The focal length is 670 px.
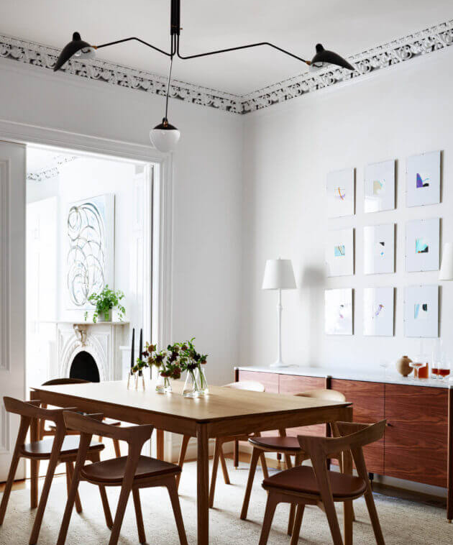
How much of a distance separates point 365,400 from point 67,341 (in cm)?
425

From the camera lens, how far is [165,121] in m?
3.95

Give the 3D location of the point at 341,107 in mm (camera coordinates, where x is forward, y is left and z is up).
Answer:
(5460, -930, 1329)

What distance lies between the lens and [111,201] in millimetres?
7398

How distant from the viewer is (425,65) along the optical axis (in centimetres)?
485

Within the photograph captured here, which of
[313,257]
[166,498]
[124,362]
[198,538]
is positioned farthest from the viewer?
[124,362]

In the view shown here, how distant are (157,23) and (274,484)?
3231 millimetres

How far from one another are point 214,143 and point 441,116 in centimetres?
216

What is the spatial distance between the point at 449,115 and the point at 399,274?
1159 mm

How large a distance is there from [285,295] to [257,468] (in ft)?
4.84

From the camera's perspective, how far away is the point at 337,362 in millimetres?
5351

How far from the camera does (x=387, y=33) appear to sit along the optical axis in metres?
4.82

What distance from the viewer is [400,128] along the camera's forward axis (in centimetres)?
501

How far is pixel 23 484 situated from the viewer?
4814 millimetres

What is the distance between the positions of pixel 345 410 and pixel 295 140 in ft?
9.85

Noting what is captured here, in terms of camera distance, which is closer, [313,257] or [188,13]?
[188,13]

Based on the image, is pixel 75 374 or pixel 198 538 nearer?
pixel 198 538

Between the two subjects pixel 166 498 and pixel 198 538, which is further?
pixel 166 498

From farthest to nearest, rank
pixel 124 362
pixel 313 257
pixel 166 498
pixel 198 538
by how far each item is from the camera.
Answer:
pixel 124 362, pixel 313 257, pixel 166 498, pixel 198 538

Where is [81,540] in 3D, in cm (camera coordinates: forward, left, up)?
(356, 78, -144)

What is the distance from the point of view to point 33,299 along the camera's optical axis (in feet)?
29.8

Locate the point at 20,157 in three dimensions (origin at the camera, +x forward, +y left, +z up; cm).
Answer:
(507, 155, 86)

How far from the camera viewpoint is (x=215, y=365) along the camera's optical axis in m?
6.08
